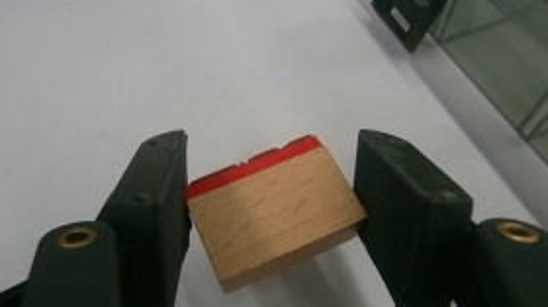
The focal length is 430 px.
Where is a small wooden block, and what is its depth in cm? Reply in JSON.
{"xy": [274, 208], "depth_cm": 8.9}
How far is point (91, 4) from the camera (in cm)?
18.7
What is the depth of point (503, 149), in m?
0.136
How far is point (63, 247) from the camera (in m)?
0.066
